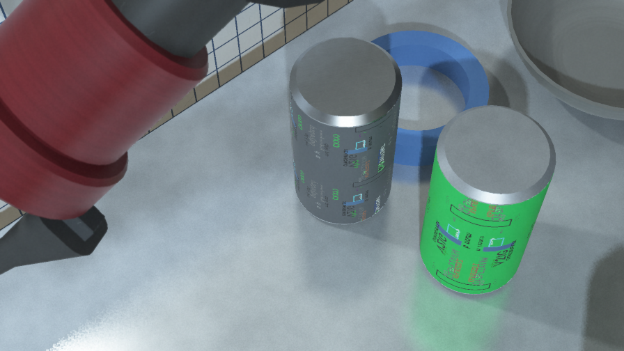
- Compute the depth difference, the spot at pixel column 455, row 86 minus the can at column 485, row 197.
- 0.190m.
- Work out how far the spot at pixel column 361, row 41 is from the can at column 485, row 197.
- 0.125m.
- What is the distance between the camera and the spot at pixel column 492, row 16?
- 0.743m.
- I'd like the distance from the camera to the spot at pixel column 361, row 41.
- 0.574m.
